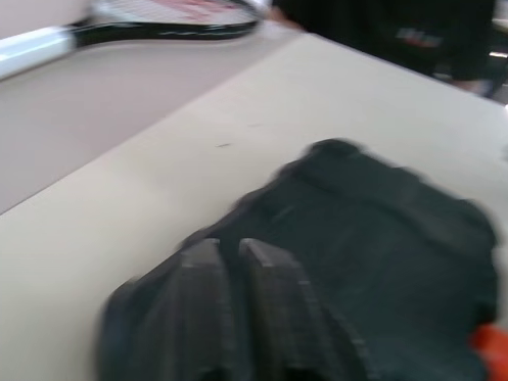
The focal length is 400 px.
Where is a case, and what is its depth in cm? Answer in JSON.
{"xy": [391, 243], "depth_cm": 20.6}
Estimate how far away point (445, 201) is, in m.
0.246
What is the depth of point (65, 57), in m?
0.357
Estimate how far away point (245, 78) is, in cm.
43.2
